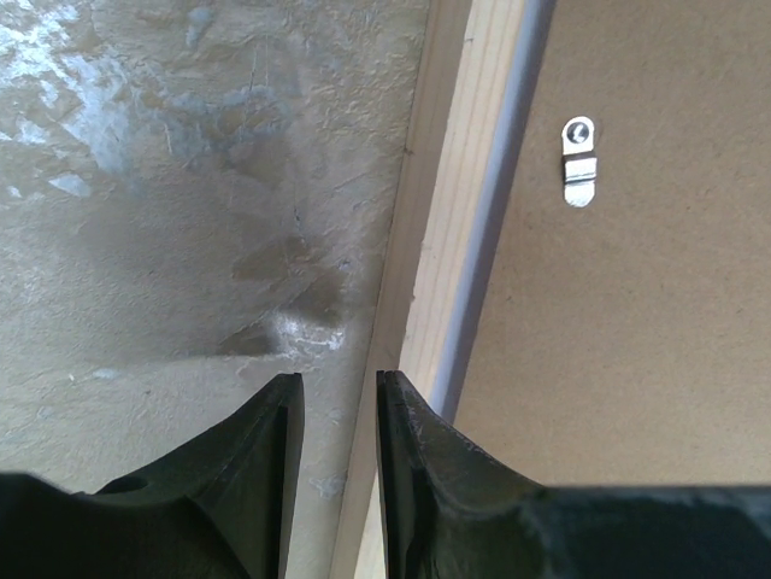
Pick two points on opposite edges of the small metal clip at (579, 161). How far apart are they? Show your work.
Physical span ~ 2.9 cm
Endpoints: (577, 117), (582, 206)
Span in the image = sqrt((582 - 577)**2 + (206 - 117)**2) = 89 px
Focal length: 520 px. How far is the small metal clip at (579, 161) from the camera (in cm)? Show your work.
Distance = focal length * physical span / span in the image = 520 * 2.9 / 89 = 16.9 cm
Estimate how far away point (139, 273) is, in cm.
13.4
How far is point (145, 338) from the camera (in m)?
0.143
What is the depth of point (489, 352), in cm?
18.3
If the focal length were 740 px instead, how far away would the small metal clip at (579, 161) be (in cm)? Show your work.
Distance = focal length * physical span / span in the image = 740 * 2.9 / 89 = 24.1 cm
